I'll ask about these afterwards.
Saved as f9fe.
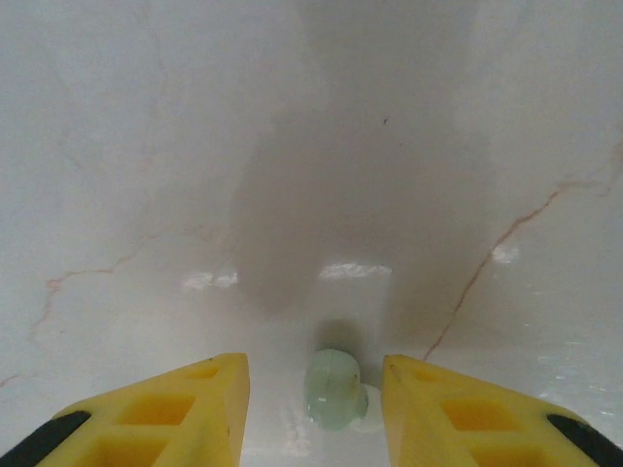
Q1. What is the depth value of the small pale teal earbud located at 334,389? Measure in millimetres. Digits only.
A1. 92

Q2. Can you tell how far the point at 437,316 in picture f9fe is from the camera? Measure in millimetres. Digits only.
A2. 94

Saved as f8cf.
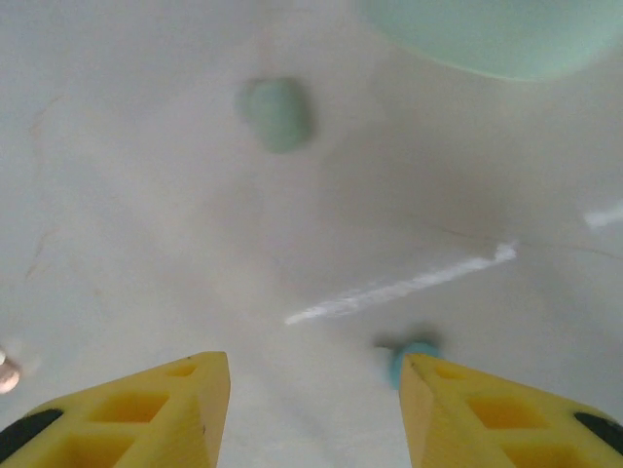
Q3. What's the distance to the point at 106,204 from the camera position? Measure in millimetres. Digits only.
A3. 157

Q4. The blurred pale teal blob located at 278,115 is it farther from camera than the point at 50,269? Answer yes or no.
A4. no

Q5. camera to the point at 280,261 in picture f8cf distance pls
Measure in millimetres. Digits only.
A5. 143

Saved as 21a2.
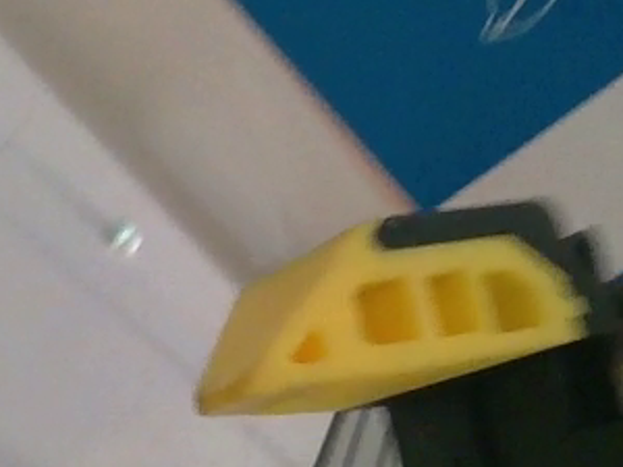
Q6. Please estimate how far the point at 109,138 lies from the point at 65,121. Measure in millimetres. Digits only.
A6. 103

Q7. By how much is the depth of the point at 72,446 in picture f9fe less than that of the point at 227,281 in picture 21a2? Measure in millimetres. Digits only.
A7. 600

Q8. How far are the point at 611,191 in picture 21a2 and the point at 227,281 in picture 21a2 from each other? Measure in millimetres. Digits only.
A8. 291

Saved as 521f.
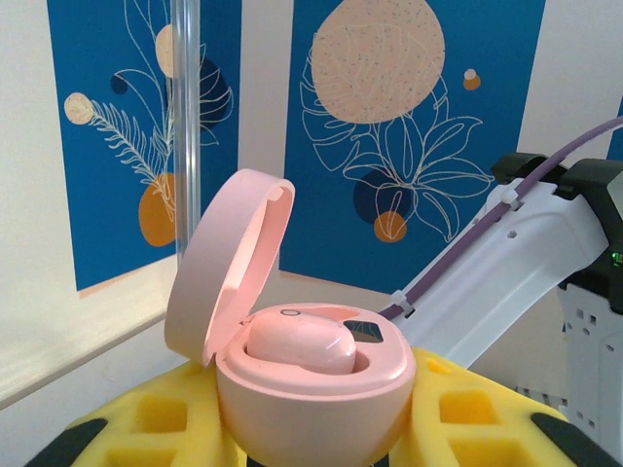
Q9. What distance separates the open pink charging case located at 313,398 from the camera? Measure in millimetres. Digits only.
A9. 59

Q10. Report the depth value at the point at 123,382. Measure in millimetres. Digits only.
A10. 633

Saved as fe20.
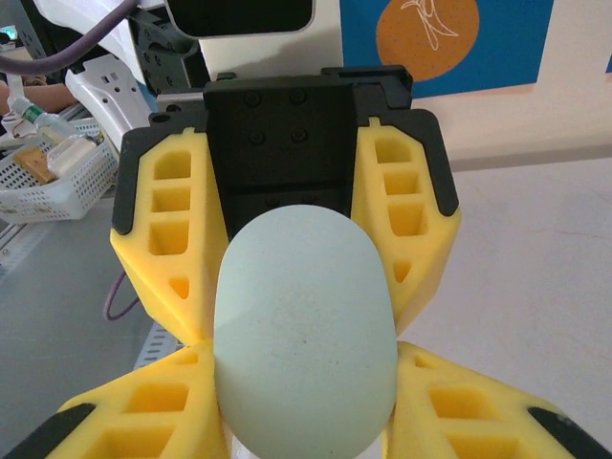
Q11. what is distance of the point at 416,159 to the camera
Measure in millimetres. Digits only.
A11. 113

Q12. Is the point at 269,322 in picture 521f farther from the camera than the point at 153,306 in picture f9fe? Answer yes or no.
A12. no

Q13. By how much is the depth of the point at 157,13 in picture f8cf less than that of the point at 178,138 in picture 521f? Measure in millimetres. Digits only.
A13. 710

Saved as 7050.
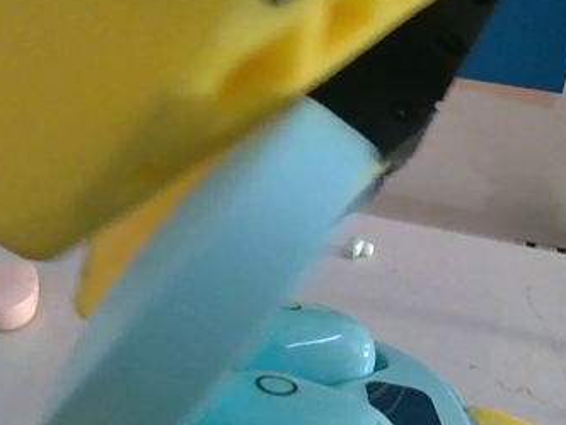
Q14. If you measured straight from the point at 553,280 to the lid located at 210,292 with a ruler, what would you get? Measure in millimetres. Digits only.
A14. 580

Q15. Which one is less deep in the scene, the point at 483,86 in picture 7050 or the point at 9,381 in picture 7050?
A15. point at 9,381 in picture 7050

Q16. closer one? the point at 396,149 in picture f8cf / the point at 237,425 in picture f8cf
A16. point at 396,149 in picture f8cf

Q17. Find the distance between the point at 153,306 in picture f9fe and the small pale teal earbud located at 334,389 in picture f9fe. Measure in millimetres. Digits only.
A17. 54

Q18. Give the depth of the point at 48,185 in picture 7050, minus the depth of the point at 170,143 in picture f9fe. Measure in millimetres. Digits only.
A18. -23

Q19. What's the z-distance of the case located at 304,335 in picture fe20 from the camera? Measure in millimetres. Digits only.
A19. 78

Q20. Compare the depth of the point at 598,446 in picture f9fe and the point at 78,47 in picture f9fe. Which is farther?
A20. point at 78,47 in picture f9fe

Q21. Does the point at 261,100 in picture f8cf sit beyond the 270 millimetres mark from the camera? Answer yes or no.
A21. no

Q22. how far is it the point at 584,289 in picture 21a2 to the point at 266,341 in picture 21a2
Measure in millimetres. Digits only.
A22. 61

